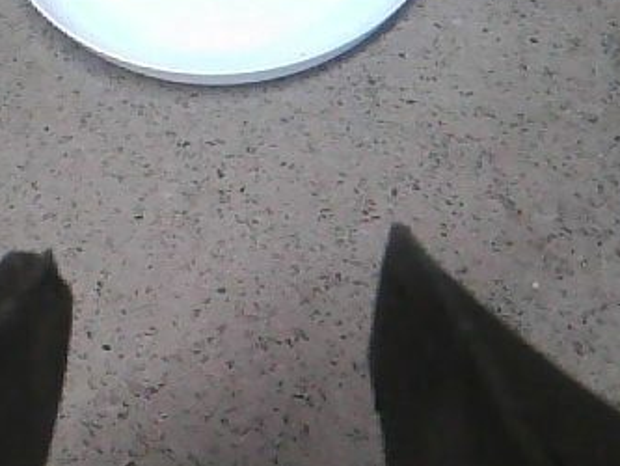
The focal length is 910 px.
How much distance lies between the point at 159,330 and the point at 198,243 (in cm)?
3.3

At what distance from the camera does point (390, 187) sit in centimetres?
32.4

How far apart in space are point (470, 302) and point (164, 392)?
201 mm

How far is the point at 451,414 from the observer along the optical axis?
0.327ft

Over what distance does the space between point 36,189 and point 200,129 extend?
63mm

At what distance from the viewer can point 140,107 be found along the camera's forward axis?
336 millimetres

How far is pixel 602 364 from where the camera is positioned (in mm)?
299

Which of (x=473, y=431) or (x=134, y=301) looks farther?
(x=134, y=301)

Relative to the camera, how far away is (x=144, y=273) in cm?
30.8

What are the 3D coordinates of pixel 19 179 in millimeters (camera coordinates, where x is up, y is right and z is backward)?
(18, -105, -322)

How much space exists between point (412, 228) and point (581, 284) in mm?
55

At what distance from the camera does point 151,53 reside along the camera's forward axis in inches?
13.27

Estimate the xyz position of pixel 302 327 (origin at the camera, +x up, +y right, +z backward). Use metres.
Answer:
(-0.030, -0.003, -0.302)

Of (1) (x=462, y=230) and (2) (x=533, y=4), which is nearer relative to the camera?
(1) (x=462, y=230)

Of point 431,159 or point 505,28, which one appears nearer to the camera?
point 431,159

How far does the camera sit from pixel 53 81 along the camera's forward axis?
340 mm

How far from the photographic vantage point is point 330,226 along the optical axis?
317 millimetres

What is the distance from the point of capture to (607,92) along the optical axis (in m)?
0.34

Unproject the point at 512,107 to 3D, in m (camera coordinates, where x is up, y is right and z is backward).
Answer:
(0.046, 0.074, -0.338)

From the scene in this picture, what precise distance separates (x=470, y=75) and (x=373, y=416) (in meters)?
0.13

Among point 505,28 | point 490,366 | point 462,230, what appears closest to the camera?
point 490,366

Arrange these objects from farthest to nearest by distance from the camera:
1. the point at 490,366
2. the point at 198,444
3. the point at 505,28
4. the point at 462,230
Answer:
1. the point at 505,28
2. the point at 462,230
3. the point at 198,444
4. the point at 490,366

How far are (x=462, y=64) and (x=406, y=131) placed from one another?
0.04 m
